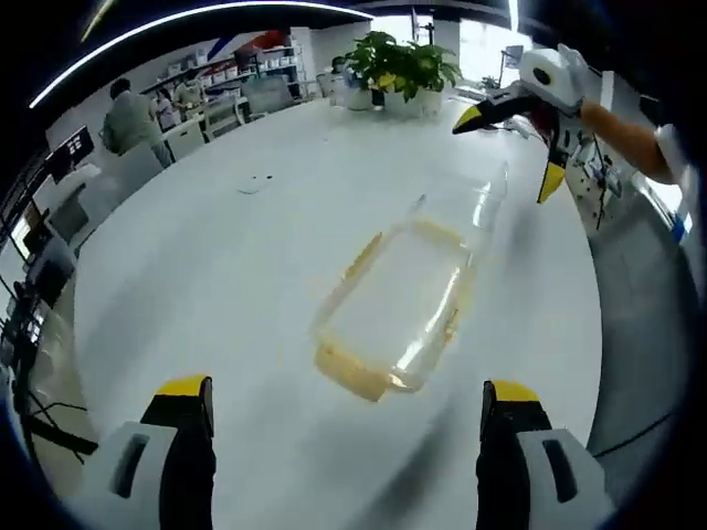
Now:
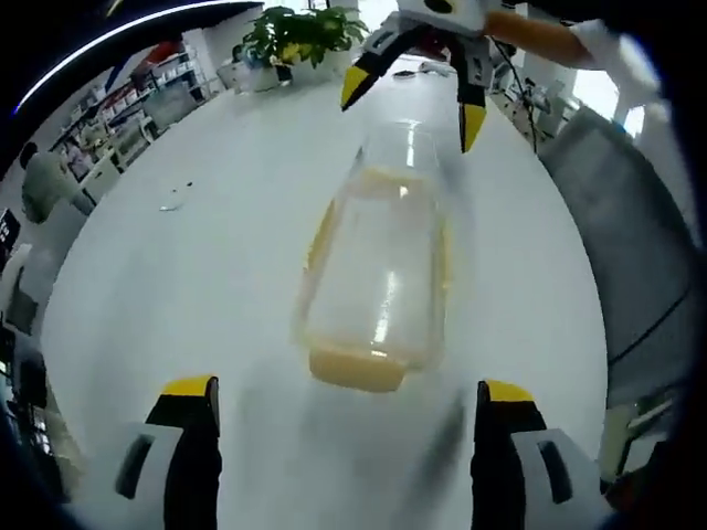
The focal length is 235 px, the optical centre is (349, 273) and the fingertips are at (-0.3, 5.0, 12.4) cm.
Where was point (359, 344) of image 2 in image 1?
[363, 352]
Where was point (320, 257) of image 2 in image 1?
[357, 275]
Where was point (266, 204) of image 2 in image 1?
[330, 218]
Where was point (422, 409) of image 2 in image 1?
[404, 428]
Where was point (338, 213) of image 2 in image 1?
[383, 244]
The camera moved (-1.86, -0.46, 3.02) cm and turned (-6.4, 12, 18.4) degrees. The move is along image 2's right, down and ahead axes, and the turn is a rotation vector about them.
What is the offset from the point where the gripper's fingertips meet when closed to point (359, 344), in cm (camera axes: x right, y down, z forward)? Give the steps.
In image 1: (363, 352)
Lens distortion: small
Corrected for the turn = (363, 352) rotated by (6.4, -12, -18.4) degrees = (334, 324)
Parallax in x = 334 - 359 = -25 px
Pixels from centre = 334 - 349 = -15 px
Depth = (focal length * move right - pixels from centre * move ahead) / parallax = (235 * (-1.86) - (-15) * 3.02) / (-25) = (-437.1 - (-45.3)) / (-25) = -391.8 / (-25) = 15.7 cm
Right of the camera ≈ 0.6 cm
Down from the camera ≈ 4.9 cm
From the fingertips = (right, down, depth) - fingertips = (0.6, 4.9, 15.7) - (-0.3, 5.0, 12.4) = (0.9, -0.1, 3.3) cm
Between the fingers? no
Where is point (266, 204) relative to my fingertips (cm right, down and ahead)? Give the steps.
In image 1: (330, 218)
Lens distortion: too large to triangulate
Estimated depth ≈ 24.5 cm
Right of the camera ≈ -9.4 cm
Down from the camera ≈ -7.8 cm
From the fingertips = (right, down, depth) - fingertips = (-9.4, -7.8, 24.5) - (-0.3, 5.0, 12.4) = (-9.1, -12.8, 12.1) cm
Between the fingers? no
